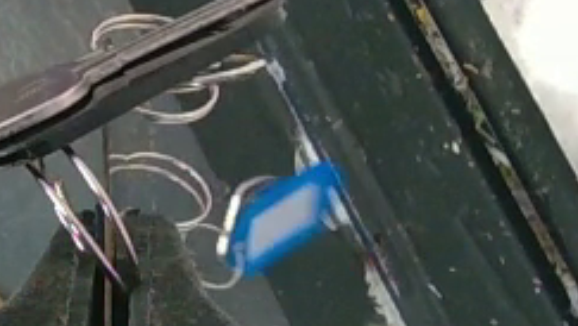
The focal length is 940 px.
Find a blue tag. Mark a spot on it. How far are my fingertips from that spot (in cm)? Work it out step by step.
Where the fingertips would meet: pixel (129, 229), depth ≈ 14.9 cm
Blue tag: pixel (289, 212), depth ≈ 37.6 cm
Forward = object depth − fingertip depth = 37.6 − 14.9 = 22.7 cm
Right of the fingertips ≈ 5.5 cm
Down from the fingertips ≈ 2.3 cm
Distance = √(forward² + right² + down²) = √(22.7² + 5.5² + 2.3²) = 23.5 cm
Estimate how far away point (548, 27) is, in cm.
27.8
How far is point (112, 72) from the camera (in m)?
0.131
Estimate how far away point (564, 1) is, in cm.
27.2
